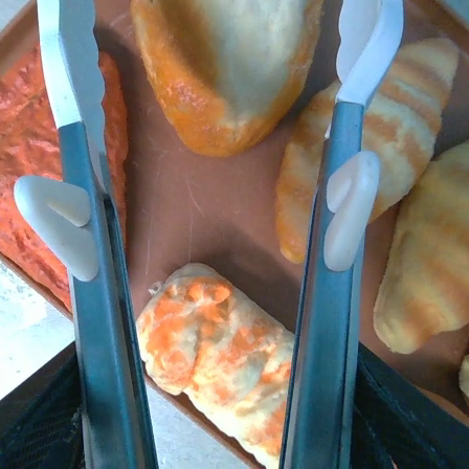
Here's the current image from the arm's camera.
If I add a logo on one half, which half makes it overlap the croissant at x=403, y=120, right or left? right
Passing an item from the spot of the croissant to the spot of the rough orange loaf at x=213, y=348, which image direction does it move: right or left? left
